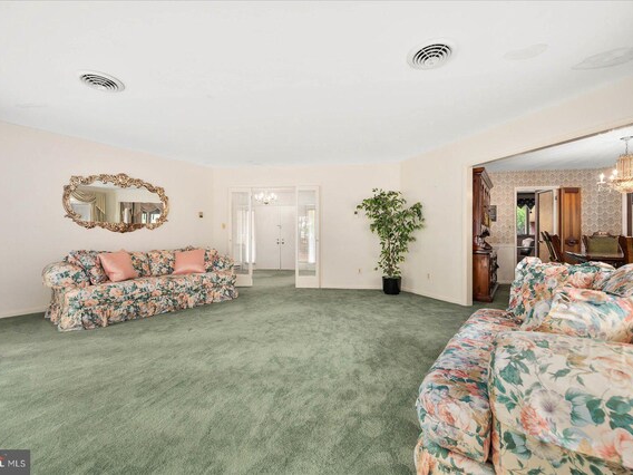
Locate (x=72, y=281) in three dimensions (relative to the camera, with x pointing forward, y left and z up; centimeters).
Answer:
(322, 297, -53)

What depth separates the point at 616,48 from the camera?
2.11m

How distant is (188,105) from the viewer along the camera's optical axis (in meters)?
2.92

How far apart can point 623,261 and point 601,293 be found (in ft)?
11.0

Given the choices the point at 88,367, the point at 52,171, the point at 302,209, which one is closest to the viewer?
the point at 88,367

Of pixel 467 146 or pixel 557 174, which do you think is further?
pixel 557 174

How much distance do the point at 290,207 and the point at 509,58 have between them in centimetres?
683

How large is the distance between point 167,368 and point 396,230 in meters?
3.99

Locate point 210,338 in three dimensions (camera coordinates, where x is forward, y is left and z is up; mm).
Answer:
(2845, 1134, -1068)

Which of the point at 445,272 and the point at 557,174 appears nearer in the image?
the point at 445,272

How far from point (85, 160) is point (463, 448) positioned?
5.45 m

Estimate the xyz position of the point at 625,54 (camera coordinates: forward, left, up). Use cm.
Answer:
(218, -241, 143)

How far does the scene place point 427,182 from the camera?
188 inches

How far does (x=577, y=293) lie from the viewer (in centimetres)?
108

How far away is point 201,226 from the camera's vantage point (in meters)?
5.63

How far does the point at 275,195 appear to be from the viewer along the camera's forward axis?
829 centimetres

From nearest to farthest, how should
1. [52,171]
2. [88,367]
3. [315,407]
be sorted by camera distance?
[315,407] → [88,367] → [52,171]

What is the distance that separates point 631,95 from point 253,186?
5.34 meters

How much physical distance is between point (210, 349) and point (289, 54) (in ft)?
8.73

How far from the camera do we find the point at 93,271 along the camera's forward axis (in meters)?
3.47

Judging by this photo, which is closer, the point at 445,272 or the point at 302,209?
the point at 445,272

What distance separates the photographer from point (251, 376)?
6.85 ft

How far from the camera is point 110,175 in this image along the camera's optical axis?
431 centimetres
